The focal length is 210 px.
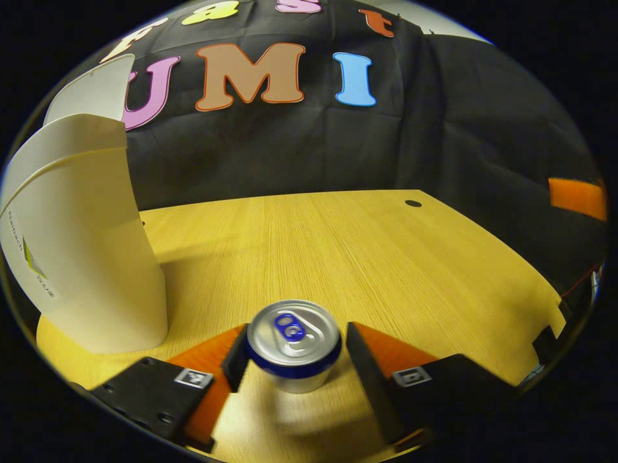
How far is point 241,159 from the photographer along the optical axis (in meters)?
0.560

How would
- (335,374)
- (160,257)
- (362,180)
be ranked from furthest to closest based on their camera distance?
(362,180) → (160,257) → (335,374)

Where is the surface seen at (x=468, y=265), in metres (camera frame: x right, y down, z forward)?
(0.312, 0.075, 0.303)

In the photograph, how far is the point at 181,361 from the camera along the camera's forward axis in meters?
0.069

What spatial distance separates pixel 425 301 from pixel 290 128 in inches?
23.45

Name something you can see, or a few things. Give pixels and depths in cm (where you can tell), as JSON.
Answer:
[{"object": "pop can", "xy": [294, 343], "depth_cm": 10.3}, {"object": "garbage bin", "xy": [82, 257]}, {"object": "desk", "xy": [352, 257], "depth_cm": 33.6}]

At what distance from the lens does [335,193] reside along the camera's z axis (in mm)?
620

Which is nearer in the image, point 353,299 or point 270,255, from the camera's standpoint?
point 353,299

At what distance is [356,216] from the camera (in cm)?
48.1

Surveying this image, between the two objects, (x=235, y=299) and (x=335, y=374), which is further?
(x=235, y=299)

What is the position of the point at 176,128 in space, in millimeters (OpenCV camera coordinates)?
(-388, -348, 434)

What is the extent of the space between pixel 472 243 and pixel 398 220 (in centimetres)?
20.4

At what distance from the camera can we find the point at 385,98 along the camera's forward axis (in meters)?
0.527

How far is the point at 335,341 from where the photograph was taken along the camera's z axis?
105 millimetres

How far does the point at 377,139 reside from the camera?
2.040 ft

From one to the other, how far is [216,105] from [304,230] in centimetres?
48.3

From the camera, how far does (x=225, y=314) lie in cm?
22.0

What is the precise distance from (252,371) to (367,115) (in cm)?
77.1
